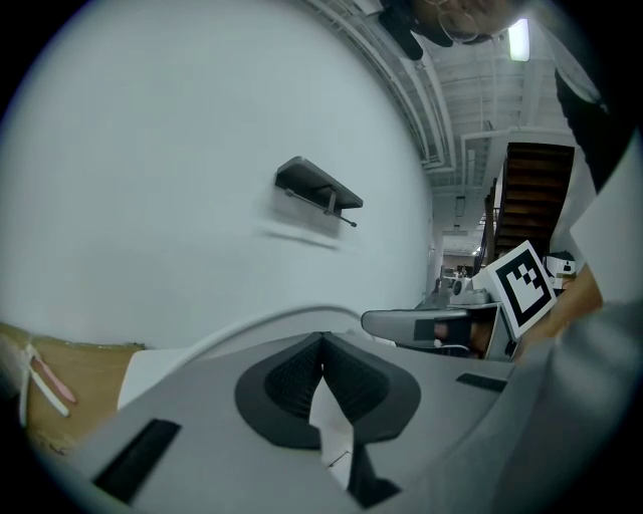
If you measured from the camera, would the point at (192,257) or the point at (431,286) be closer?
Depth-wise, of the point at (192,257) and the point at (431,286), the nearer is the point at (192,257).
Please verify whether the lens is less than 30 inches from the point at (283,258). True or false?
True.
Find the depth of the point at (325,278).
The depth of the point at (325,278) is 20.5 inches.
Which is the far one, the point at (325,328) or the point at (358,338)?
Between the point at (325,328) and the point at (358,338), the greater distance from the camera belongs to the point at (325,328).
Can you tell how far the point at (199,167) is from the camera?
From where the picture was taken, the point at (199,167) is about 9.3 inches away.
